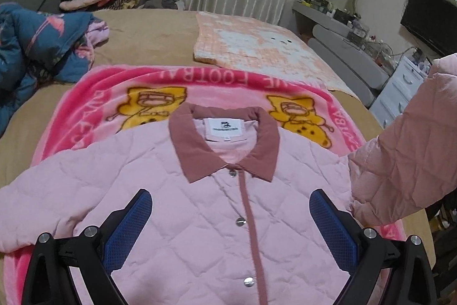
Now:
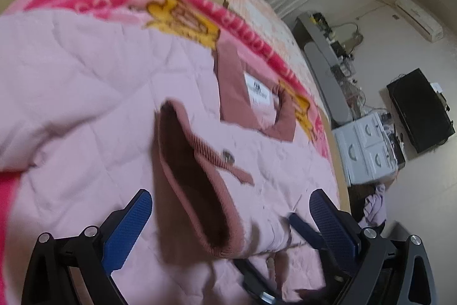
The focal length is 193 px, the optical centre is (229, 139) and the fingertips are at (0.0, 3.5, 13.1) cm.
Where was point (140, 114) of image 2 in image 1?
[116, 200]
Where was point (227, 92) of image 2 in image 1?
[183, 152]
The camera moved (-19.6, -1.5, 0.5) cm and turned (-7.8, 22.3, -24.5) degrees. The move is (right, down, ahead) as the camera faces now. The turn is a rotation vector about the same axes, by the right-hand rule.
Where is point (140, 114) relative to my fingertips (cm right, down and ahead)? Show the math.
Same point in image 1: (116, 200)
Lens distortion: too large to triangulate
Estimated depth ≈ 17.0 cm
Right of the camera ≈ -8.5 cm
Down from the camera ≈ -2.4 cm
From the fingertips = (right, down, depth) − fingertips = (-8.5, -2.4, 17.0) − (0.0, 3.5, 13.1) = (-8.5, -5.9, 3.9) cm
Would the fingertips close on that exact spot? no
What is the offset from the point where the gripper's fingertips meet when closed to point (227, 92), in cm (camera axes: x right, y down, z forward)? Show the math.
Same point in image 1: (183, 152)
Lens distortion: small
Without the rotation = (183, 152) rotated by (7.8, -22.3, 24.5) degrees = (97, 83)
Parallax in x = 97 − 227 = -130 px
Pixels from centre = 97 − 229 = -132 px
Depth = (focal length × move right − pixels from centre × move ahead) ÷ parallax = (193 × (-19.6) − (-132) × 0.5) ÷ (-130) = (-3782.8 − (-66)) ÷ (-130) = -3716.8 ÷ (-130) = 28.6 cm
Right of the camera = (x − centre x) × depth ÷ focal length = (227 − 229) × 28.6 ÷ 193 = -0.3 cm
Down from the camera = (y − centre y) × depth ÷ focal length = (92 − 139) × 28.6 ÷ 193 = -7.0 cm
From the fingertips = (right, down, depth) − fingertips = (-0.3, -7.0, 28.6) − (0.0, 3.5, 13.1) = (-0.3, -10.5, 15.5) cm
Would the fingertips close on that exact spot? no
